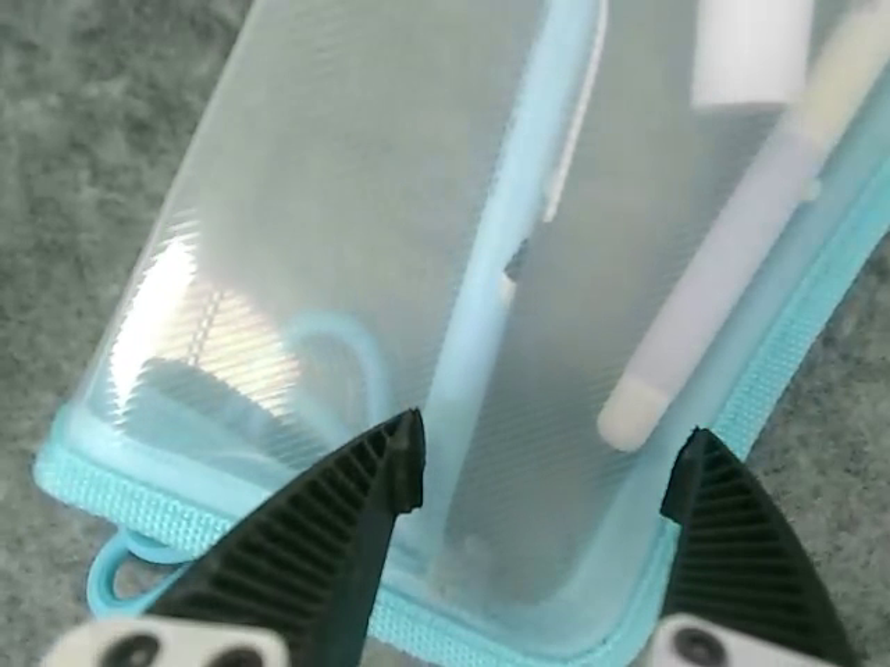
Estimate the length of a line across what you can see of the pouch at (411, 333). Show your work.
Actual span ~ 15.8 cm
Opposite edges: (104, 333), (816, 333)
Apparent span = 816 - 104 = 712 px
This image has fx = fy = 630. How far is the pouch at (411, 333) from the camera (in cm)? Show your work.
Depth = focal length * actual span / apparent span = 630 * 15.8 / 712 = 14.0 cm
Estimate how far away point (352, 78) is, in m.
0.126
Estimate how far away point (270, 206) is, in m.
0.131
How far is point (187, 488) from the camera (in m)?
0.142
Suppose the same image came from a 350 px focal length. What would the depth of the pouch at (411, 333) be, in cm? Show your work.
Depth = focal length * actual span / apparent span = 350 * 15.8 / 712 = 7.8 cm
